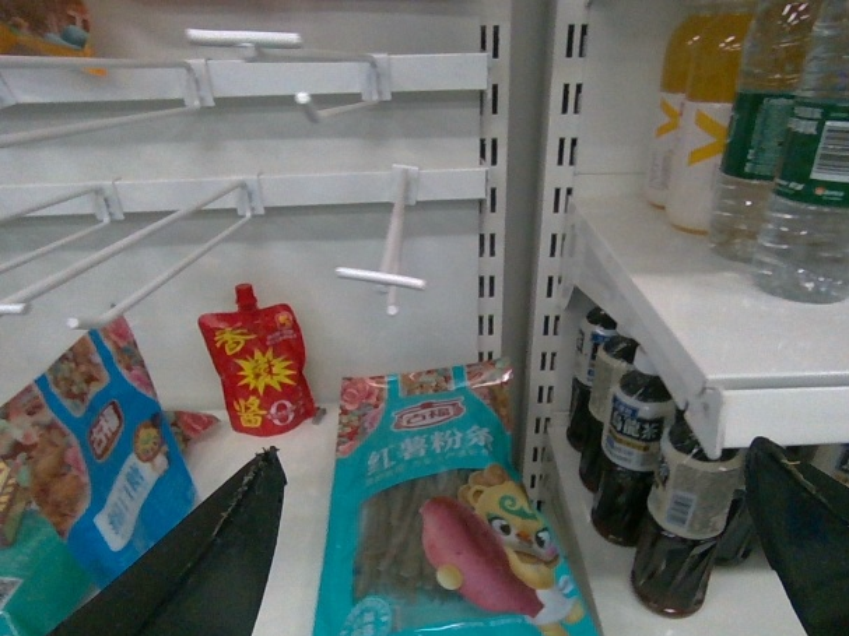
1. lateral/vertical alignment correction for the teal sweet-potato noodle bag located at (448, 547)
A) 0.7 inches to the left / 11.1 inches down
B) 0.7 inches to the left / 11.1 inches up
A) 0.7 inches to the left / 11.1 inches down
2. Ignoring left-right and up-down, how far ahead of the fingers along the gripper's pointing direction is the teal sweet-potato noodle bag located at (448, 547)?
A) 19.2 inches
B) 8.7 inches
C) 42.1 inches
B) 8.7 inches
